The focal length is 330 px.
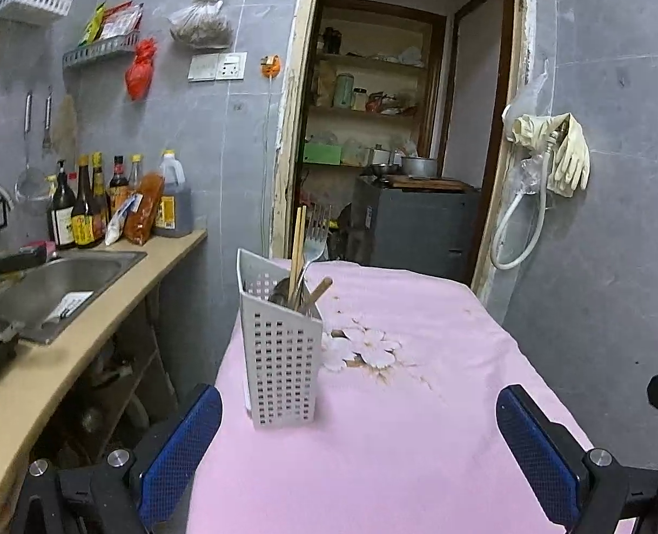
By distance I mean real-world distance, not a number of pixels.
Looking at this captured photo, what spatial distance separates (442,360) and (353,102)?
2003 mm

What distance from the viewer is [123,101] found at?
2.683ft

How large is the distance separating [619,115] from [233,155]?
1088 millimetres

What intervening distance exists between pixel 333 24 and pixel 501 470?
2.491m

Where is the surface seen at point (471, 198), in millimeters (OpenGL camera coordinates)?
(632, 315, -1375)

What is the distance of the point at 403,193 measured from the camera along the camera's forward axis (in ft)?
4.381

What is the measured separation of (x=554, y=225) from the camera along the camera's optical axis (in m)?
0.864

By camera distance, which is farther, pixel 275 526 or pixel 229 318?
pixel 229 318

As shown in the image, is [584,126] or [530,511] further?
[584,126]

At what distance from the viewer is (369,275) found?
28.43 inches

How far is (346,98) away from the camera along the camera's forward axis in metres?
2.012

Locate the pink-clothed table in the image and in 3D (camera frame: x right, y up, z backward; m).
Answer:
[391, 484], at (0.057, -0.210, -0.269)

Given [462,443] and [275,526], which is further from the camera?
[462,443]

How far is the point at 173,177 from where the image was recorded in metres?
0.851

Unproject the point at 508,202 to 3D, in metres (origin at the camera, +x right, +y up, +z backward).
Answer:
(0.587, 0.225, -0.974)

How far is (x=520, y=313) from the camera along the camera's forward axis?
102.0 cm

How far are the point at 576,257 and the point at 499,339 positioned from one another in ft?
1.560

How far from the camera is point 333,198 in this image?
228.3cm
